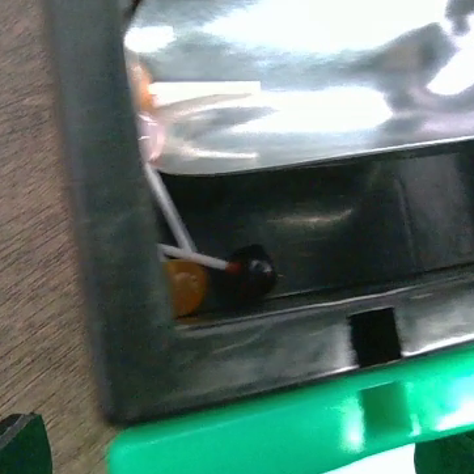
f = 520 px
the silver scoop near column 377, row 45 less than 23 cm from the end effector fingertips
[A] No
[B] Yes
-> [B]
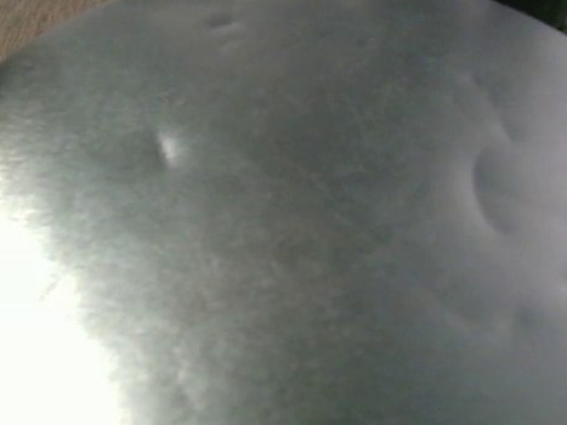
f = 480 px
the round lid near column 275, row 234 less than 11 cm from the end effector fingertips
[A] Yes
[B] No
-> [A]
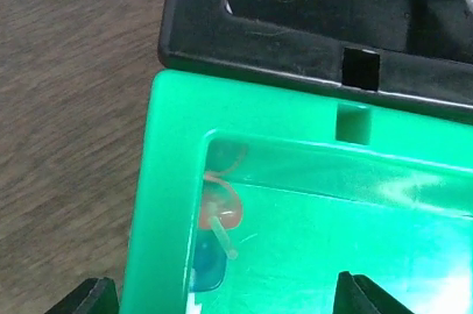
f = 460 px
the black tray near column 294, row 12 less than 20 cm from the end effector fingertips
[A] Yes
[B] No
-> [A]
